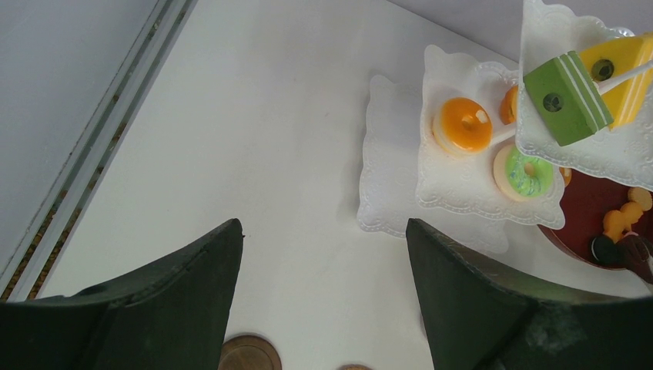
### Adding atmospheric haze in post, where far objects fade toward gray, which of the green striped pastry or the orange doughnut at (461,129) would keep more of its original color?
The green striped pastry.

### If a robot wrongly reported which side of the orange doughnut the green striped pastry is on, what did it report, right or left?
Left.

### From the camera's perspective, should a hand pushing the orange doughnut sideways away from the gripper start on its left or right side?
Left.

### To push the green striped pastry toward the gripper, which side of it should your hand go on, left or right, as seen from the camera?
Right.

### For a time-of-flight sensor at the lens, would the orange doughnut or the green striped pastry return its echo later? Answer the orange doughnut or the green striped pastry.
The orange doughnut.

